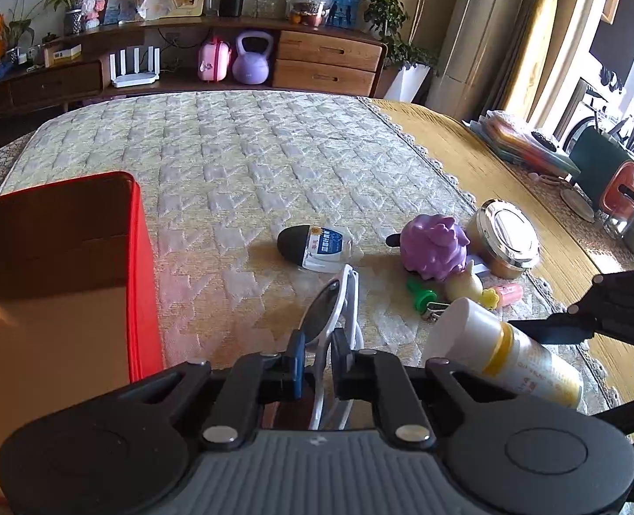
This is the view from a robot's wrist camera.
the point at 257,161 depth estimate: 31.9 centimetres.
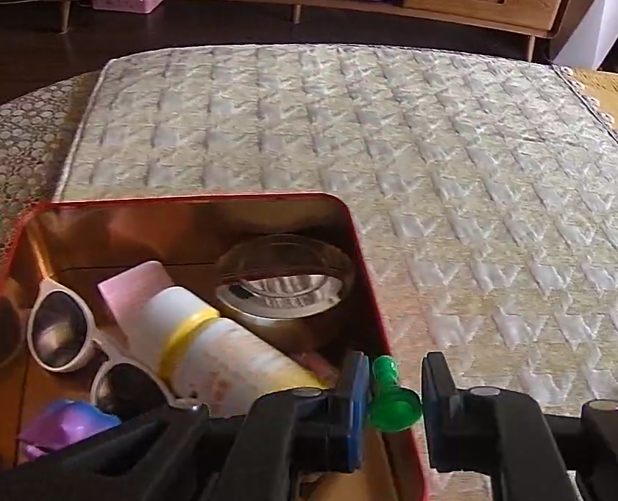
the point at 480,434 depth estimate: 9.0 centimetres.
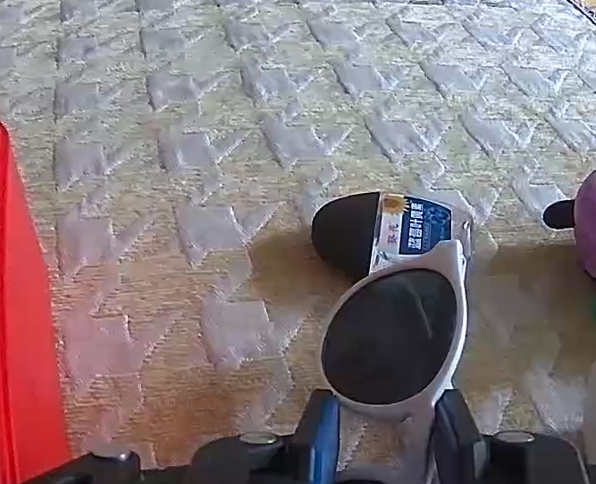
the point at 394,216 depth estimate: 21.7 centimetres.
